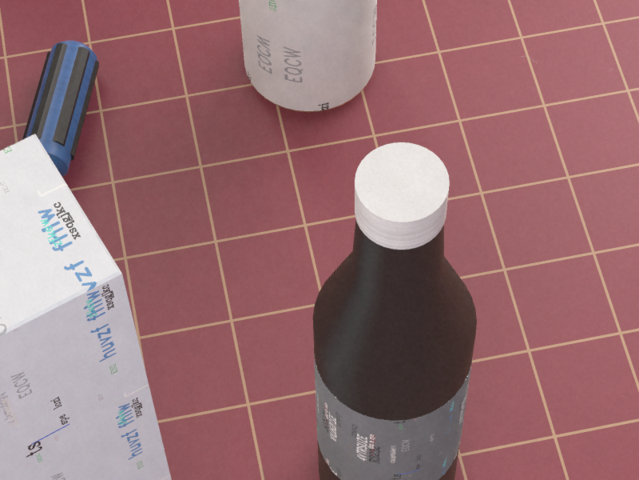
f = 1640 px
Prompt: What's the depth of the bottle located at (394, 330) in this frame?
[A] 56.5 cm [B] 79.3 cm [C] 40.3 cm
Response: A

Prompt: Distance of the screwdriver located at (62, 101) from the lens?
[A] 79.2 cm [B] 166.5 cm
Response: A

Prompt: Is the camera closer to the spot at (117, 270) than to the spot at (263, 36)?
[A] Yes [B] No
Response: A

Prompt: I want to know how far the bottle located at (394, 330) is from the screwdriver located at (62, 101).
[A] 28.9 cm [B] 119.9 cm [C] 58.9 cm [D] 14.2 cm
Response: A

